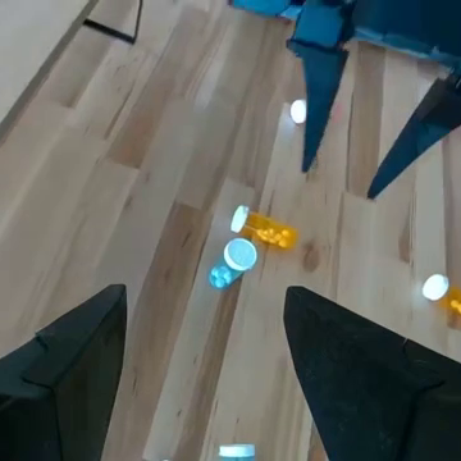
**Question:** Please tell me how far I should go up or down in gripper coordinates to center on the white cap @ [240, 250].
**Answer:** Down 7.6 cm.

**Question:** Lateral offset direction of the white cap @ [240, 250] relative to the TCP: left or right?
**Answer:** Right.

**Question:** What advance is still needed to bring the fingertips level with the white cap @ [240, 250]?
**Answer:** Approx. 22.6 cm.

